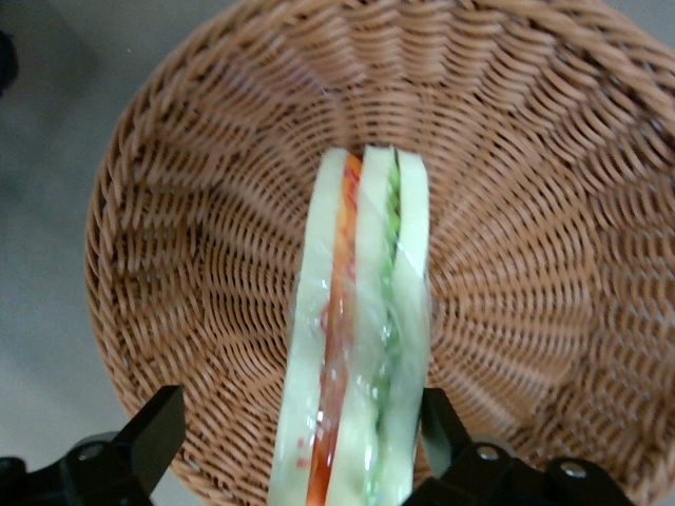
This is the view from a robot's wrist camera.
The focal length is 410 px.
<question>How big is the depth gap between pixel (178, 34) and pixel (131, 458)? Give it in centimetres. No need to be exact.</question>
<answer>11</answer>
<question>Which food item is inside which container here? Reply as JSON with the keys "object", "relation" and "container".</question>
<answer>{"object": "sandwich", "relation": "in", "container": "woven basket"}</answer>
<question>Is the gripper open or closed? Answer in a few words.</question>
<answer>It is open.</answer>
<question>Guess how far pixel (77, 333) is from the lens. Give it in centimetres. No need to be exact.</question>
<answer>28</answer>
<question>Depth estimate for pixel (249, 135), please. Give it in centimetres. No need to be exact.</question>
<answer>21</answer>
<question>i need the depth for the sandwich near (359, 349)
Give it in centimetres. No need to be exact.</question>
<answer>14</answer>
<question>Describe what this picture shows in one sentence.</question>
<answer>A wrapped sandwich with white bread and orange and green fillings is in a round woven basket, with the black jaws of a gripper at the bottom of the view.</answer>
